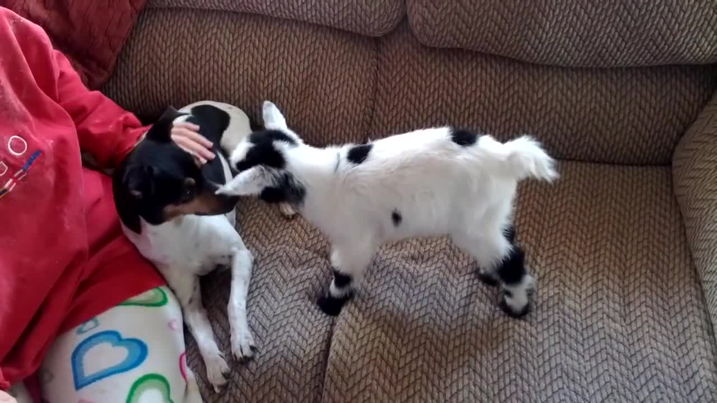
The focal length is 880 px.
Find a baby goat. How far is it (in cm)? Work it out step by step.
Location: (398, 196)
Endpoints: (232, 164), (510, 213)
Apparent size = sqrt((510 - 232)^2 + (213 - 164)^2) = 282 px
Physical size: about 38.0 cm
Distance = focal length * physical size / apparent size = 880 * 38.0 / 282 = 118.6 cm
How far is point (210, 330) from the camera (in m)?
1.268
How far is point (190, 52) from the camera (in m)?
1.473
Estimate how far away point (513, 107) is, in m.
1.423
